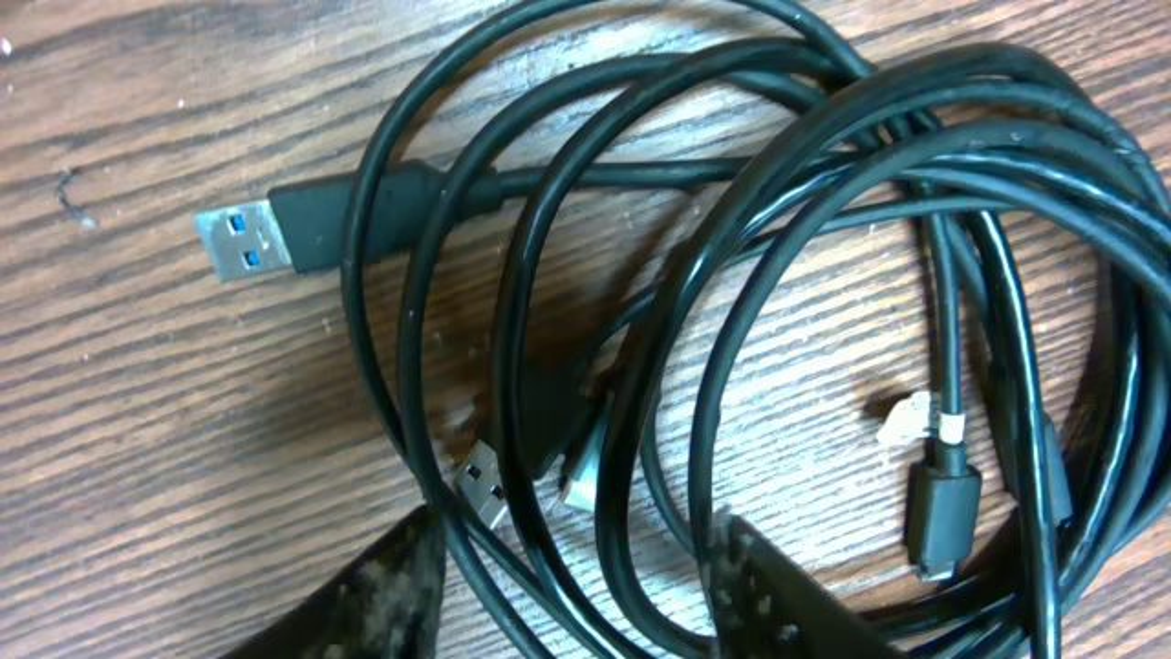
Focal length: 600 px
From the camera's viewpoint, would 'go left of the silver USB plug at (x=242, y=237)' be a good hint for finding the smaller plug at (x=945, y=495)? no
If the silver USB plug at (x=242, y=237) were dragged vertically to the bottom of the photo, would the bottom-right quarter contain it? no
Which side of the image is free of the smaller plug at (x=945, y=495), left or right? left
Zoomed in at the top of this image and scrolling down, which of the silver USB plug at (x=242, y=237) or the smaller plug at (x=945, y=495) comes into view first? the silver USB plug
